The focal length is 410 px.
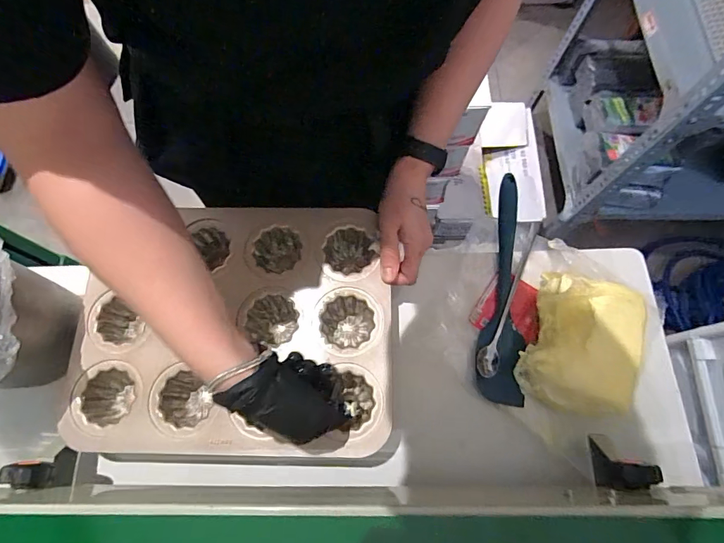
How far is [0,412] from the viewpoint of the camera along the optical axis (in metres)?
0.439

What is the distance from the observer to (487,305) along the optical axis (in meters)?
0.483

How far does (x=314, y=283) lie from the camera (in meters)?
0.432

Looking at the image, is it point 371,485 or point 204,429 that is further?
point 371,485

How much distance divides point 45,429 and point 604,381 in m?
0.590

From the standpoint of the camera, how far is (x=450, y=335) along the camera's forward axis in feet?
1.514

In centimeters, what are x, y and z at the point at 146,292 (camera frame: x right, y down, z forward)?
(-15.2, 1.5, 28.6)

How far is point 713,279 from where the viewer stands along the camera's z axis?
1.286 meters

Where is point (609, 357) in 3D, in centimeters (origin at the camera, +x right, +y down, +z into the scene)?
(23.0, 8.0, 39.2)

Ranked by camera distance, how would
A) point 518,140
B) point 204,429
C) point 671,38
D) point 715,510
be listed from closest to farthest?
point 715,510, point 204,429, point 671,38, point 518,140

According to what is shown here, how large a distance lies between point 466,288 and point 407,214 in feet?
0.390

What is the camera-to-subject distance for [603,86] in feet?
3.521

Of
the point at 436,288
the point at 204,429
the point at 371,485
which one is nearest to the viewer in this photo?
the point at 204,429

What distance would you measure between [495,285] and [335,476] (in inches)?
10.87

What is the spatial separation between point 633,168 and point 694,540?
2.271ft

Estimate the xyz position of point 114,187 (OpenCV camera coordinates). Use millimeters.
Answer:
(-173, -59, 283)

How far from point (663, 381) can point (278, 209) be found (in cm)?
46.6

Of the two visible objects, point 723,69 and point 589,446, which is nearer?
point 589,446

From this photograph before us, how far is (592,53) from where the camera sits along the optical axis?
1.097 m

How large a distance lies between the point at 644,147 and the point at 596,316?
63.2 cm

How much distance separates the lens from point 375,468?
43.1 cm

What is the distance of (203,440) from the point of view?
0.382 metres

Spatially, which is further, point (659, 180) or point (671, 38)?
point (659, 180)
